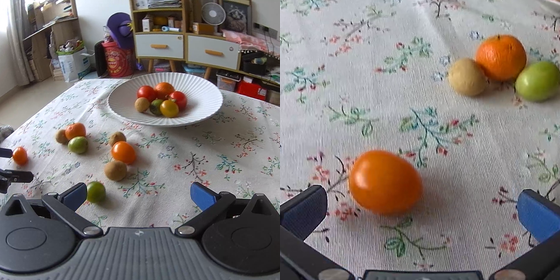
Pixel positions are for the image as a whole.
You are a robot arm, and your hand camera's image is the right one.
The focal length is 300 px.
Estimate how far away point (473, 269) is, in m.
0.134
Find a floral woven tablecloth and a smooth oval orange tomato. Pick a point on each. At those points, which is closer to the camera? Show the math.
Floral woven tablecloth: pixel (359, 39), depth ≈ 25.1 cm
Smooth oval orange tomato: pixel (385, 182), depth ≈ 14.0 cm
Compare the depths: 14.0 < 25.1
Closer: smooth oval orange tomato
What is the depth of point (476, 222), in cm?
15.1
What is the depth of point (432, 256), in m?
0.139
